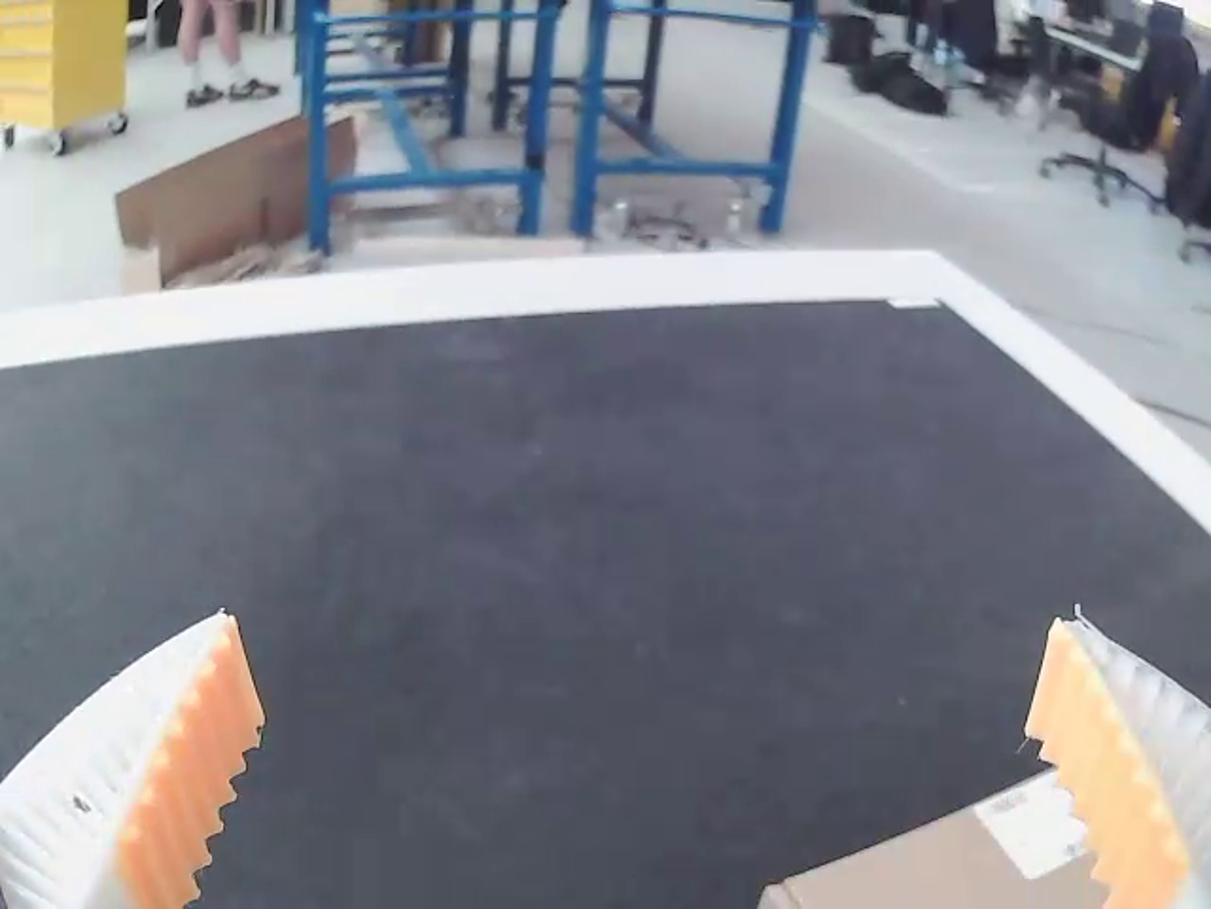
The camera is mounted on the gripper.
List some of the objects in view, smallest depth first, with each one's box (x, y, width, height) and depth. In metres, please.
1. brown cardboard box: [759, 773, 348, 136]; 0.375 m
2. brown cardboard box: [115, 117, 241, 173]; 2.652 m
3. blue metal frame: [571, 0, 246, 237]; 4.324 m
4. blue metal frame: [295, 0, 263, 254]; 4.796 m
5. black office chair: [1039, 34, 159, 178]; 5.273 m
6. white desk: [1044, 25, 97, 47]; 5.423 m
7. black bag: [882, 70, 66, 46]; 5.835 m
8. black bag: [850, 51, 62, 42]; 5.929 m
9. black bag: [825, 13, 49, 53]; 6.193 m

